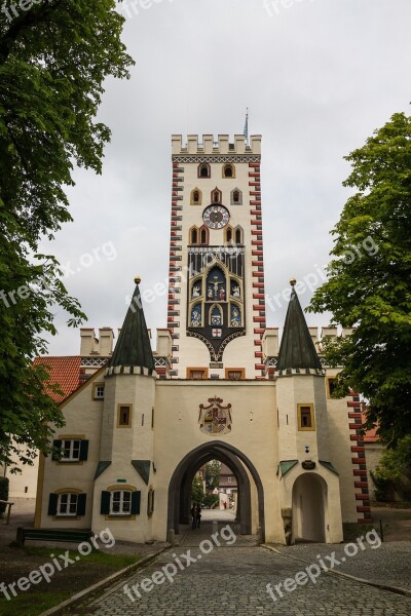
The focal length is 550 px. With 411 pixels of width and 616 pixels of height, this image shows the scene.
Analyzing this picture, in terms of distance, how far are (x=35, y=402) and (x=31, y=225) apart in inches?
190

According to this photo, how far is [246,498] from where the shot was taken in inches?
1014

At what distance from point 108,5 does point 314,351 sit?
17466mm

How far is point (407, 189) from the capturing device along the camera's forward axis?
48.8ft

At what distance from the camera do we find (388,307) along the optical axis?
1359 cm

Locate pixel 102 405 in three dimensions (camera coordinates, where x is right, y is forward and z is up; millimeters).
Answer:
(-4879, 26031, -4588)

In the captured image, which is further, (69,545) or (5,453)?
(69,545)

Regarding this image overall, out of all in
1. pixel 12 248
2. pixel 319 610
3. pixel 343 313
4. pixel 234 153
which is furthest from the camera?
pixel 234 153

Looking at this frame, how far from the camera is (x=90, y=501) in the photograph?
80.5 feet

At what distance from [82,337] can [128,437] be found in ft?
24.7

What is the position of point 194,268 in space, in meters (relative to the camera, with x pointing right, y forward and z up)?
(-0.65, 33.41, 2.40)

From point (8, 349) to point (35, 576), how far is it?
5.46 meters

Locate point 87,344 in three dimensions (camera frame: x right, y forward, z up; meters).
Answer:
(-6.30, 29.48, -1.95)

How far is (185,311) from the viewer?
32.2 meters

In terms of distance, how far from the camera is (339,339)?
17484 millimetres

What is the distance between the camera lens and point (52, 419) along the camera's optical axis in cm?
1395

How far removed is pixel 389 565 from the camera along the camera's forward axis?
592 inches

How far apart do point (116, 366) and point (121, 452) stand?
12.7 feet

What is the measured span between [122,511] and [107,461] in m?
2.20

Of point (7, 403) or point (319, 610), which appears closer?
point (319, 610)

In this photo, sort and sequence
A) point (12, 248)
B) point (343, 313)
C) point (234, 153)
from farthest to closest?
point (234, 153) > point (343, 313) > point (12, 248)

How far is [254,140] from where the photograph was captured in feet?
124

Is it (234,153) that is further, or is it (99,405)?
(234,153)
